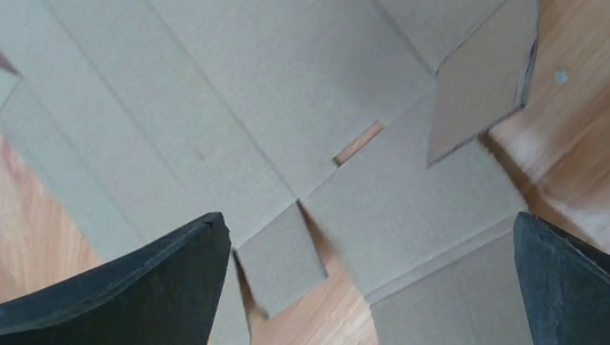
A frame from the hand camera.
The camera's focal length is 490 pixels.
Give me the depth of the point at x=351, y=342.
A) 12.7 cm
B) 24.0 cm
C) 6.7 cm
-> B
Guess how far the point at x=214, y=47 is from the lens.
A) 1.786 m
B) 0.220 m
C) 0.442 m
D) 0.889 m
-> B
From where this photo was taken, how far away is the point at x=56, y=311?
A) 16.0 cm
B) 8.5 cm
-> B
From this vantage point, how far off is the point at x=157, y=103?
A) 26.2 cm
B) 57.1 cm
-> A
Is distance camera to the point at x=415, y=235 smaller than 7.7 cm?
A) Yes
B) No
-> B
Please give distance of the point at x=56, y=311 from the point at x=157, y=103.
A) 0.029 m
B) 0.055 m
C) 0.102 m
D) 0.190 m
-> D
